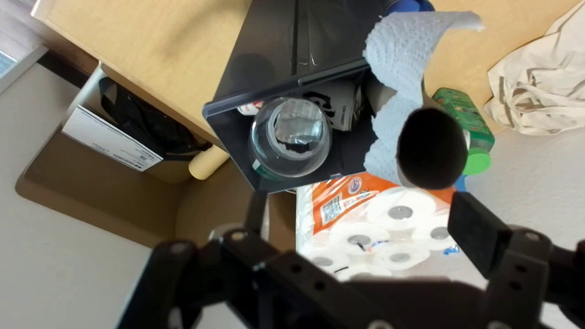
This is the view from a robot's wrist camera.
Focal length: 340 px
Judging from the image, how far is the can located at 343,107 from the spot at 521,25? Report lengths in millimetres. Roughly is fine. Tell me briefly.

Around 506 millimetres, point to point.

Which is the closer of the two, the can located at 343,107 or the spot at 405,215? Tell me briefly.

That would be the can located at 343,107.

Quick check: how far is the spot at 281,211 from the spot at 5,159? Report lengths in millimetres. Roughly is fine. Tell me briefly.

approx 986 millimetres

